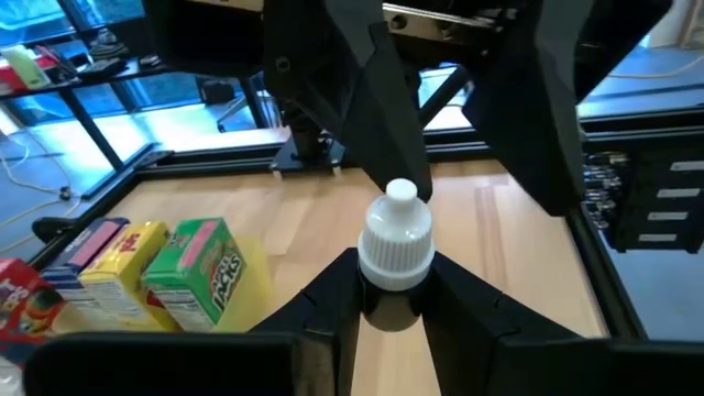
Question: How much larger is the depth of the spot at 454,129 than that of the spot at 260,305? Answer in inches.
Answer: 7.9 inches

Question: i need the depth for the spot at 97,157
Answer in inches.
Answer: 121.8 inches

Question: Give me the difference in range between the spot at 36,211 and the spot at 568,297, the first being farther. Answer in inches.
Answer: 86.2 inches

